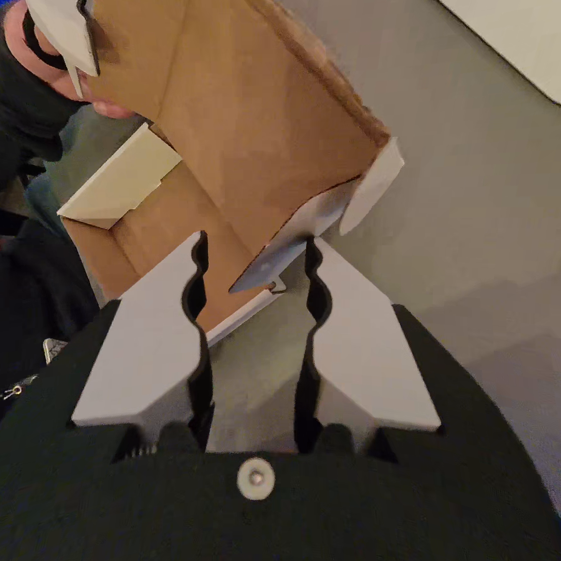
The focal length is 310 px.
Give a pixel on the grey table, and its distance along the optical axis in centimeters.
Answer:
(484,257), 19.1 centimeters

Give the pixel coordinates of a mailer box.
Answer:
(110, 249)

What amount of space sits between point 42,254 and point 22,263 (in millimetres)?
26

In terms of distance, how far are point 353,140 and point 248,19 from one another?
0.254ft

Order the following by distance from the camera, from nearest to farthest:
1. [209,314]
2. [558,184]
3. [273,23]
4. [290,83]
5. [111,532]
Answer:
[111,532]
[273,23]
[290,83]
[558,184]
[209,314]

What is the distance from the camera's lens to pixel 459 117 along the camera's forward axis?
0.190 meters

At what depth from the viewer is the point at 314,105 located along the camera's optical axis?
0.130 metres

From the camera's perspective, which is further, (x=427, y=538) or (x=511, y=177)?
(x=511, y=177)

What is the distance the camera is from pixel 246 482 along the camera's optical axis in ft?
0.172

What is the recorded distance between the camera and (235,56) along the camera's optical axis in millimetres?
147

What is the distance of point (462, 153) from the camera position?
192mm

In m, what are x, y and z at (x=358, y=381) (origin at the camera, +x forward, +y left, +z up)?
(0.073, -0.017, -0.022)

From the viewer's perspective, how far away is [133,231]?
288 millimetres

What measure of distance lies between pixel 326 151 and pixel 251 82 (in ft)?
0.174

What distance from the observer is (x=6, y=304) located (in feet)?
1.024

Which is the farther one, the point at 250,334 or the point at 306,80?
the point at 250,334

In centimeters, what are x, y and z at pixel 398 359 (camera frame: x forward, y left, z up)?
(7.9, -2.8, -1.9)

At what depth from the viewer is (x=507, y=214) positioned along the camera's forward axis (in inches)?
7.28

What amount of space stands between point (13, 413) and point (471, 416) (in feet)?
0.305
